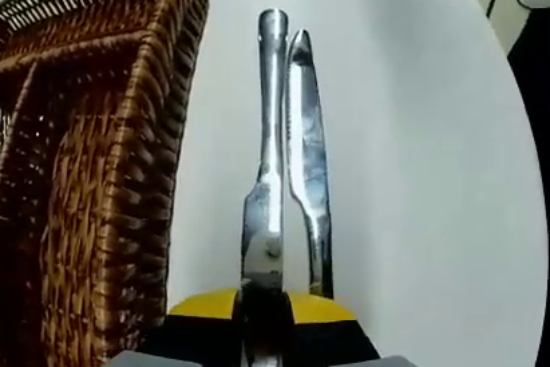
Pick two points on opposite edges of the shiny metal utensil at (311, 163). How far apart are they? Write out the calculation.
Physical size ≈ 1.8 cm
Edge pixels: (287, 165), (325, 163)
Size in pixels = sqrt((325 - 287)^2 + (165 - 163)^2) = 38 px
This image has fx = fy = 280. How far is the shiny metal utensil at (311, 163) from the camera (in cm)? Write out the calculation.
Distance = focal length * physical size / size in pixels = 280 * 1.8 / 38 = 13.3 cm
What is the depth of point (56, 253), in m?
0.120
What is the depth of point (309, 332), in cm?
7.3
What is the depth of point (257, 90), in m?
0.152
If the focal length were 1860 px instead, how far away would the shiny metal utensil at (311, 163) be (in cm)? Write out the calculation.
Distance = focal length * physical size / size in pixels = 1860 * 1.8 / 38 = 88.1 cm
